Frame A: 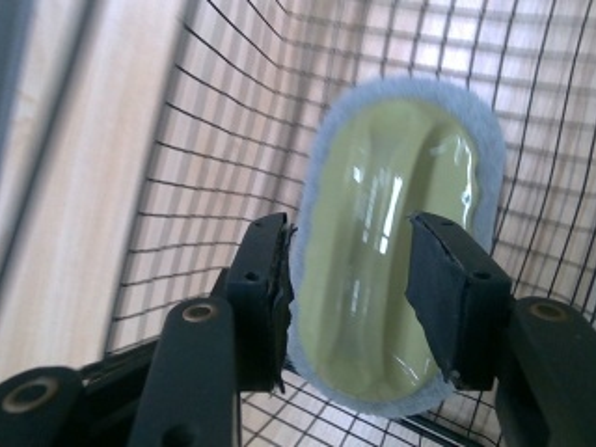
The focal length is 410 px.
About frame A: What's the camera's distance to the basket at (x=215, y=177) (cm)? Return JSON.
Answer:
{"estimate_cm": 22.3}
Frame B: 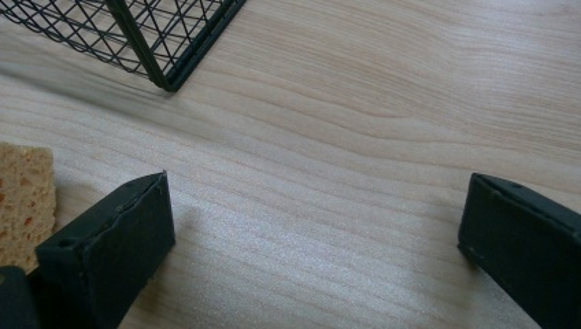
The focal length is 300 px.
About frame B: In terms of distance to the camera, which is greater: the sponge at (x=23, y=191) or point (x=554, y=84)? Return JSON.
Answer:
{"estimate": "point (x=554, y=84)"}
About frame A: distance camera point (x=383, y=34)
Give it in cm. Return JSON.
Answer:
{"estimate_cm": 18.6}
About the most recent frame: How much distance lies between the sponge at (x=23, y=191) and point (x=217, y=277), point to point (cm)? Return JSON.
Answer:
{"estimate_cm": 6.1}
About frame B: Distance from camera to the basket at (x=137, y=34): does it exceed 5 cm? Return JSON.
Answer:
{"estimate": true}
